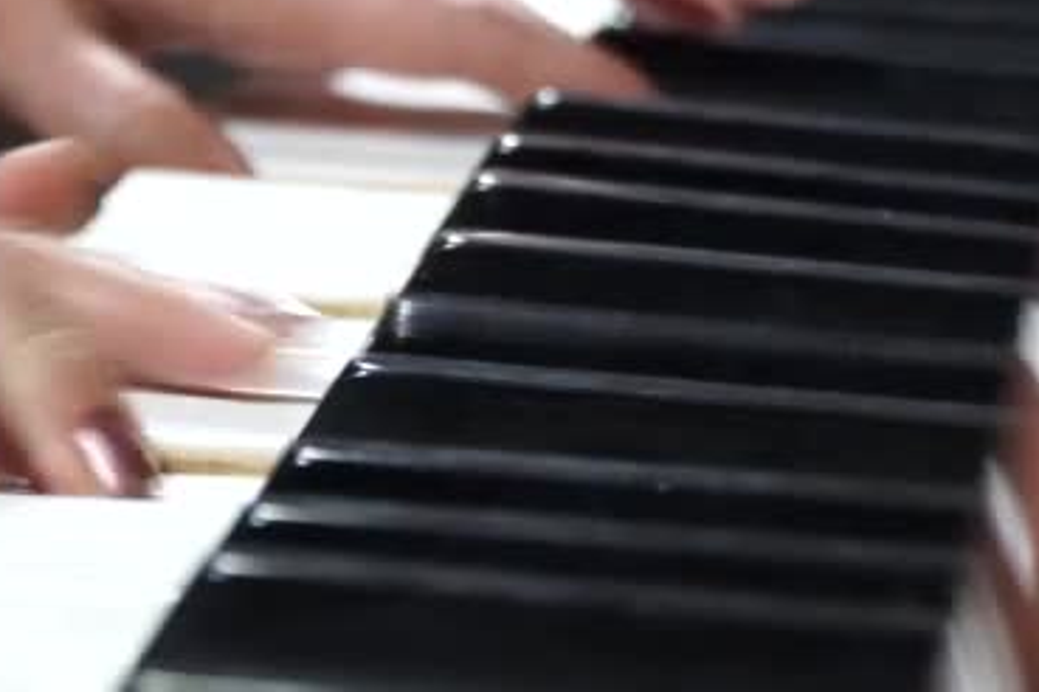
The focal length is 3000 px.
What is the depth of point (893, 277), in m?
0.410
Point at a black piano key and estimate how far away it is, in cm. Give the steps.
Pixel: (609, 549)
Edge pixels: (249, 516), (958, 578)
Span in pixels = √((958 - 249)² + (578 - 516)²) = 712 px
Real span ≈ 8.4 cm
Depth = focal length × real span / span in pixels = 3000 × 8.4 / 712 = 35.4 cm
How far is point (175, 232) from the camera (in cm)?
44.5
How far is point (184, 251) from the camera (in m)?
0.438
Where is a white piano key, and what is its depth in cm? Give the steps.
Pixel: (271, 234)
Edge pixels: (91, 223), (423, 246)
Span in pixels = √((423 - 91)² + (246 - 223)²) = 333 px
Real span ≈ 4.9 cm
Depth = focal length × real span / span in pixels = 3000 × 4.9 / 333 = 44.1 cm
